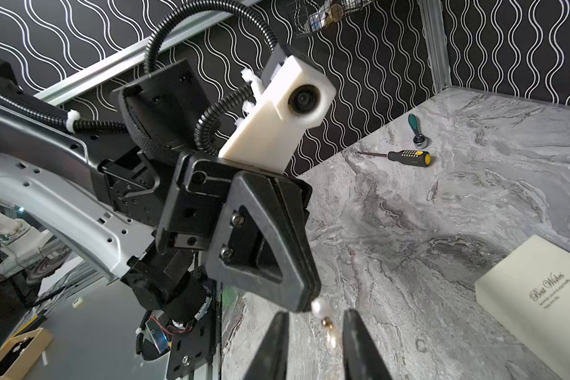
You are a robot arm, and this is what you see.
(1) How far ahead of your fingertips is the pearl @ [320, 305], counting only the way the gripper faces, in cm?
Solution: 2.2 centimeters
